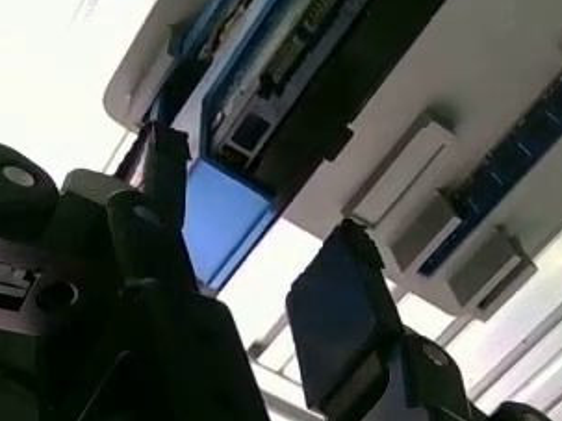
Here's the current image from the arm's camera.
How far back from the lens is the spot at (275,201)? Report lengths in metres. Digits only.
0.168

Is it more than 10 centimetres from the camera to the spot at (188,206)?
Yes

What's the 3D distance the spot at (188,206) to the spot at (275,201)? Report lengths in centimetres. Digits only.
2.0

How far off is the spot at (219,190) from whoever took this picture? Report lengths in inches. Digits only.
6.4

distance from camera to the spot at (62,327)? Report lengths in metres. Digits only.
0.101

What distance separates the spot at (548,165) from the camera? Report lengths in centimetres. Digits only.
34.2

